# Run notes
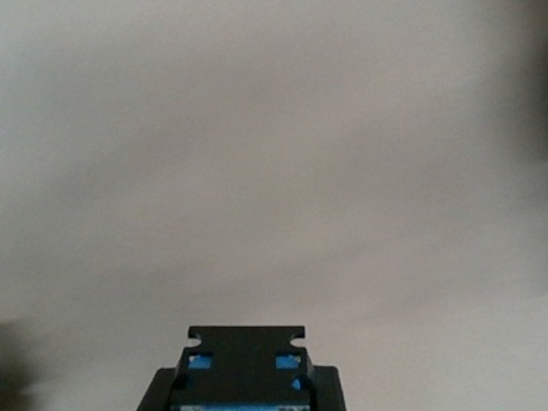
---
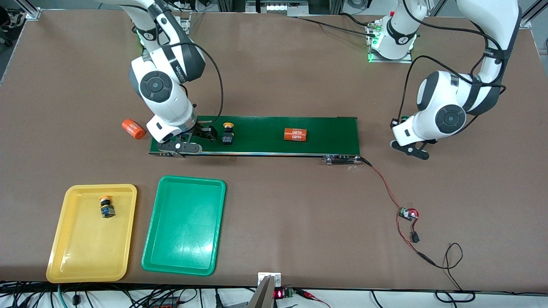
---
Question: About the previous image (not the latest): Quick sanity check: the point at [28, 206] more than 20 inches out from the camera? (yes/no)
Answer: no

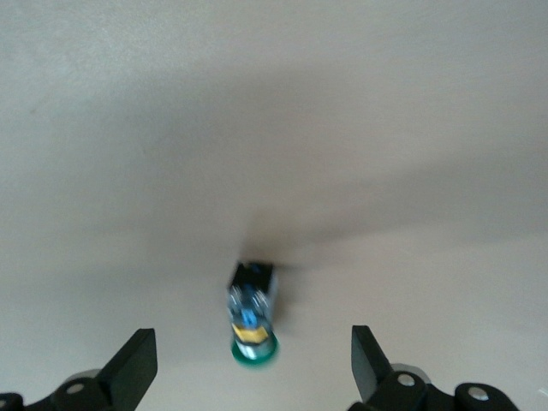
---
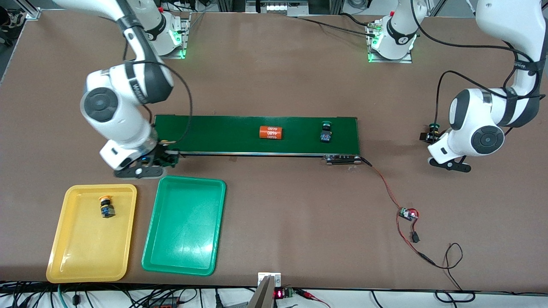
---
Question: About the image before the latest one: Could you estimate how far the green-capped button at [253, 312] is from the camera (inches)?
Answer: 8.6 inches

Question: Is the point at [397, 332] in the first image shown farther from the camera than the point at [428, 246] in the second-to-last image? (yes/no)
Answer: yes

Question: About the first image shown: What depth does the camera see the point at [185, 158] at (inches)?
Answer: 9.1 inches

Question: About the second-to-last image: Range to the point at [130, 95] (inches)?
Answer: 7.6 inches

